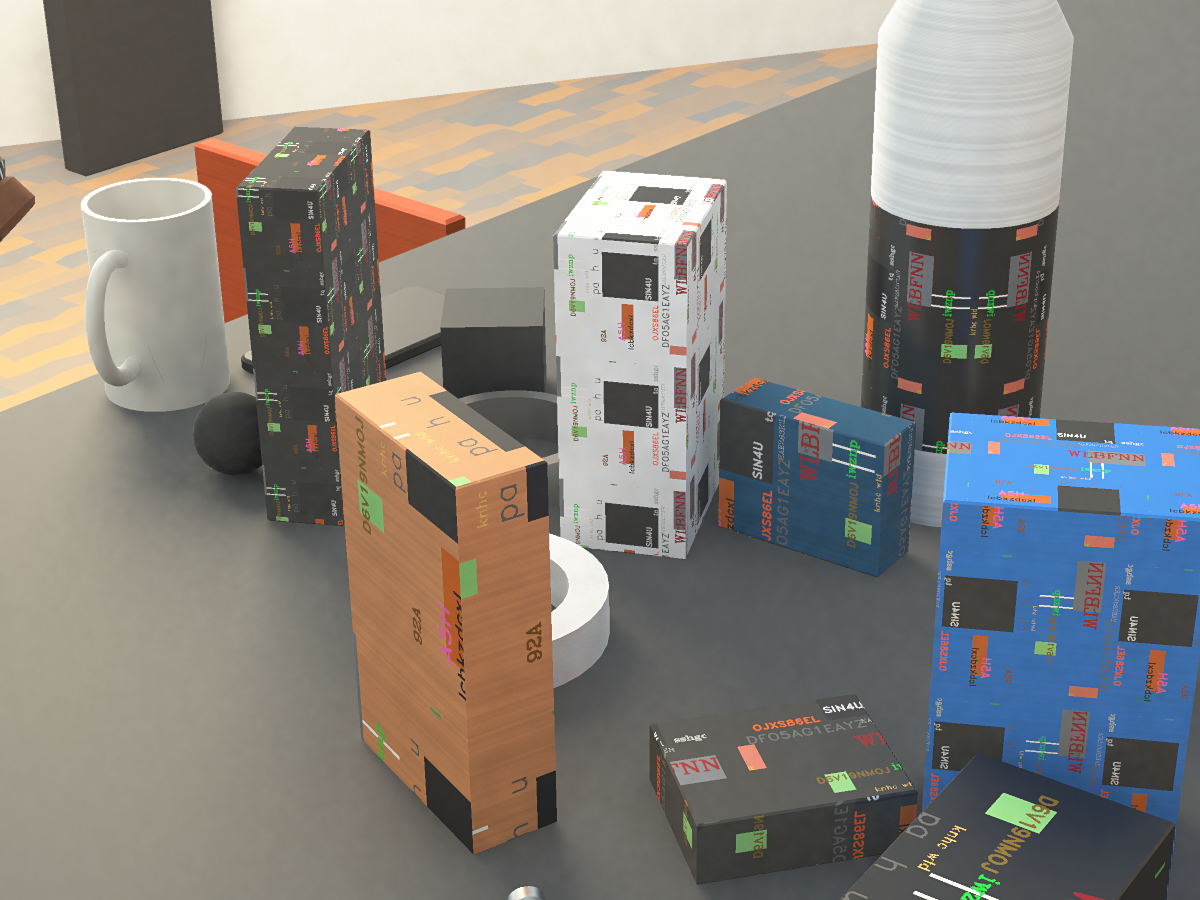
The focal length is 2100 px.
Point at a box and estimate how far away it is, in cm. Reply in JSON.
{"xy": [816, 475], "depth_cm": 98.1}
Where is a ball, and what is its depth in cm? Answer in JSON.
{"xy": [229, 434], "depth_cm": 105.9}
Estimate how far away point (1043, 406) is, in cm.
114.6
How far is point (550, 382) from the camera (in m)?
1.18
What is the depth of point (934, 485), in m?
1.02
